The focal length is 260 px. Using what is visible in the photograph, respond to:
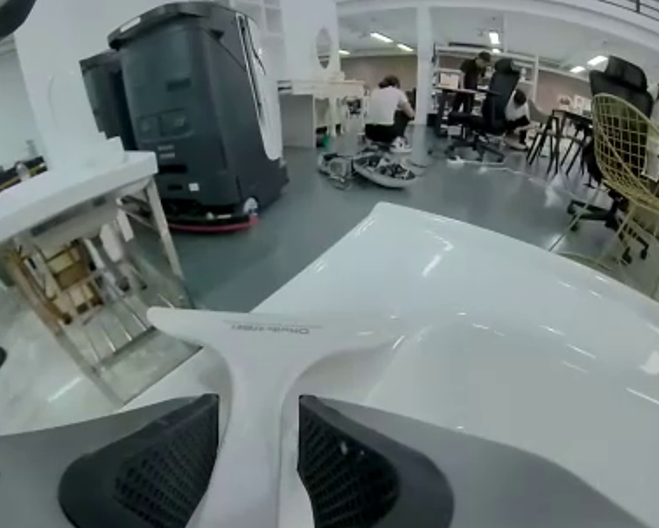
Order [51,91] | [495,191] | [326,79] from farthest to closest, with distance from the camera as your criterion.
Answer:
1. [326,79]
2. [495,191]
3. [51,91]

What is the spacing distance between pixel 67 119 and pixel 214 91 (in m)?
0.677

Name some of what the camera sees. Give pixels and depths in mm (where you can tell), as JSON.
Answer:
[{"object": "white counter", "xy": [507, 315]}, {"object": "metal rack", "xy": [86, 278], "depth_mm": 921}, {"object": "white squeegee", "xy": [250, 348]}]

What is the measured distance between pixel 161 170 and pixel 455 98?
12.940 feet

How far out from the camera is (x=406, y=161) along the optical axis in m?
2.349

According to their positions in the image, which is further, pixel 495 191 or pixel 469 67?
pixel 469 67

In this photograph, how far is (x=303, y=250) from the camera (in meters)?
1.095

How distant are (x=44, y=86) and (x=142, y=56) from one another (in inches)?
17.87

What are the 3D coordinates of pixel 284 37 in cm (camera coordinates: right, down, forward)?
(-33.7, -240.6, 230.0)

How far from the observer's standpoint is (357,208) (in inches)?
57.26

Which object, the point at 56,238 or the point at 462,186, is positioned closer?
the point at 56,238

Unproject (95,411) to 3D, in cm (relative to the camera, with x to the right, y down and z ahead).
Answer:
(-87.8, 59.8, 68.0)

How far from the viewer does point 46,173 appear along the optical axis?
2.133 ft

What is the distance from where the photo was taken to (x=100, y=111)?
98.7 cm

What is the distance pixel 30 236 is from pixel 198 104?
0.793m

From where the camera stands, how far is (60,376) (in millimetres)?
741

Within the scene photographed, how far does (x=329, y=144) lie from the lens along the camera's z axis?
2943 millimetres

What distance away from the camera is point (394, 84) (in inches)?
96.45
